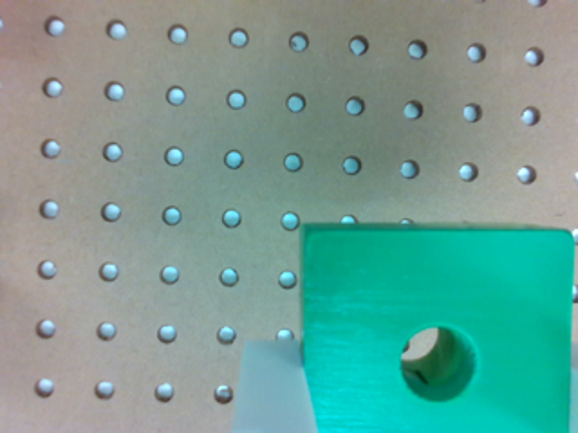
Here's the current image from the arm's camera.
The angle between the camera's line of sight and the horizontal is 87°.
